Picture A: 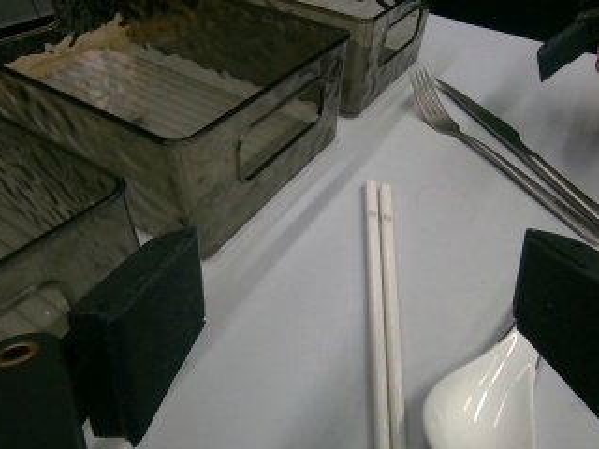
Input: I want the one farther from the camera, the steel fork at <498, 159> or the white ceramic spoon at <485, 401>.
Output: That would be the steel fork.
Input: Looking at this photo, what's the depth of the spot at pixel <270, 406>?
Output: Looks like 6.7 inches.
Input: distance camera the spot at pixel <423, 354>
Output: 7.4 inches or so.
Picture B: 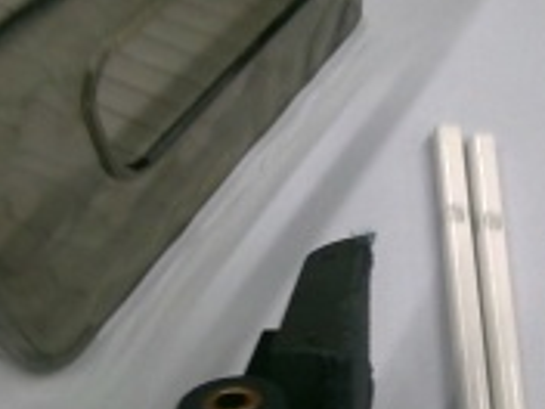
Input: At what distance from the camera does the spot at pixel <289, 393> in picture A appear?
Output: The spot at pixel <289, 393> in picture A sits about 6.9 inches away.
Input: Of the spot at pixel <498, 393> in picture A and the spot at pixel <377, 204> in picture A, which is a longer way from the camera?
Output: The spot at pixel <377, 204> in picture A, it's more distant.
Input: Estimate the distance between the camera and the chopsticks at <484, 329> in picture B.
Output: 6.1 inches, roughly.
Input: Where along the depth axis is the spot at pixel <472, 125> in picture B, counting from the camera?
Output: 7.7 inches from the camera.
